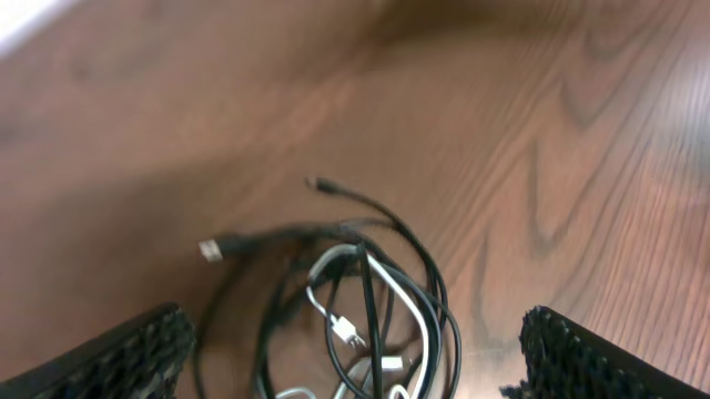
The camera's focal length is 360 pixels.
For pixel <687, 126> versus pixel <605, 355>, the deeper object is pixel <687, 126>.
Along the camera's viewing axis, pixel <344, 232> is 0.306 metres out.
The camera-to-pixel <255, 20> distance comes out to 0.399 metres.
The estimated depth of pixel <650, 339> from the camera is 0.275 metres.
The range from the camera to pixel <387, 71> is 0.374 metres.
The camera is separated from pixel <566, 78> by 0.372 metres.
